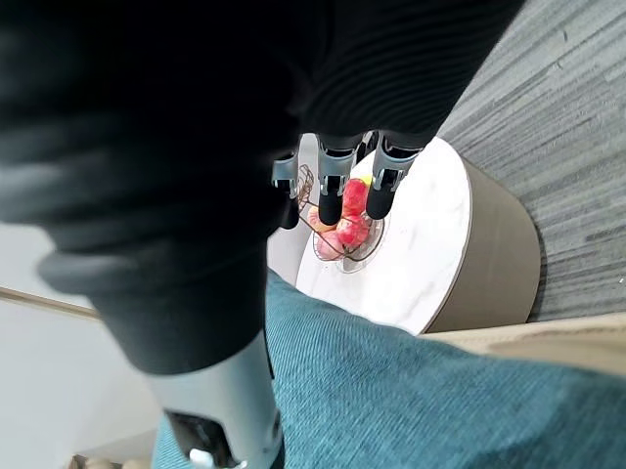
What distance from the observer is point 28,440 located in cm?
64.5

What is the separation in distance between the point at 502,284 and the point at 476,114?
0.53m

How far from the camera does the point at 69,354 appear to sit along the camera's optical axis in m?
0.73

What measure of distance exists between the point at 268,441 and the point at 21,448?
0.91 m

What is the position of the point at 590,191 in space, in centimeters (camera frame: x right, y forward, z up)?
(54.2, 55.6, 10.5)

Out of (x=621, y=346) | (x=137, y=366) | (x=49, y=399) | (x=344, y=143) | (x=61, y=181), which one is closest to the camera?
(x=61, y=181)

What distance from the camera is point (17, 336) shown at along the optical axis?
0.69m

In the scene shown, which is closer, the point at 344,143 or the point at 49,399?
the point at 344,143

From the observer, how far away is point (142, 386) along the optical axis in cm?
77.9

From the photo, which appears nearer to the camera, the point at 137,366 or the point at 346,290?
the point at 137,366

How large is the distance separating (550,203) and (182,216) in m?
0.77

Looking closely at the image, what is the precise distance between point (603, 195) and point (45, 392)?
1.25 meters

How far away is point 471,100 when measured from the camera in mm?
861

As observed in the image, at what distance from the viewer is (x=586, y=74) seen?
61.6cm

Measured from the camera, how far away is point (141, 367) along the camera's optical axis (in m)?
0.07

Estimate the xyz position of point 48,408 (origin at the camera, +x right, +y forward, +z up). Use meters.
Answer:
(-0.603, 0.679, -0.382)

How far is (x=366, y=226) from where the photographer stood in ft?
2.35

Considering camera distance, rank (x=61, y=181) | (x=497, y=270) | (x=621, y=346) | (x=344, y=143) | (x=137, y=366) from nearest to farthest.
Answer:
(x=61, y=181) < (x=137, y=366) < (x=344, y=143) < (x=621, y=346) < (x=497, y=270)

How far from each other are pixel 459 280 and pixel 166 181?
57.3 cm

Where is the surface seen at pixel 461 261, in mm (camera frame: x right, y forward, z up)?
(281, 535, -27)

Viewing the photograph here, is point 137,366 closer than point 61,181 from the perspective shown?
No

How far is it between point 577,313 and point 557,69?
562 millimetres

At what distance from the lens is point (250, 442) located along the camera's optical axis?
90mm
